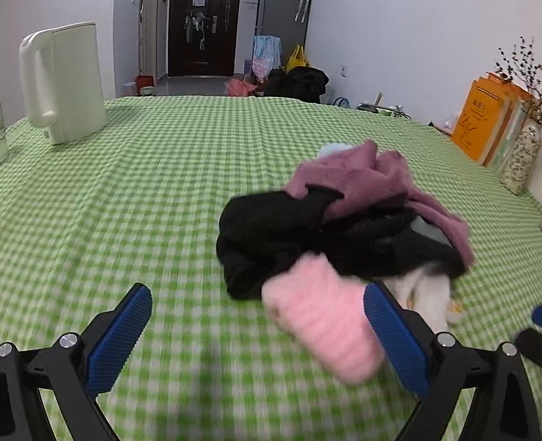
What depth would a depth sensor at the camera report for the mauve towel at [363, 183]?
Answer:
~20 cm
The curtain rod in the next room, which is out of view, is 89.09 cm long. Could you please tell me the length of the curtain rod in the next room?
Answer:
89.09 cm
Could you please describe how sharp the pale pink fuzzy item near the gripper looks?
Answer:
The pale pink fuzzy item looks soft and blurry rather than sharply focused.
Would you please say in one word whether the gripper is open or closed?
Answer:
Open
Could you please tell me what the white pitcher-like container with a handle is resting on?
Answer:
The green checked tablecloth
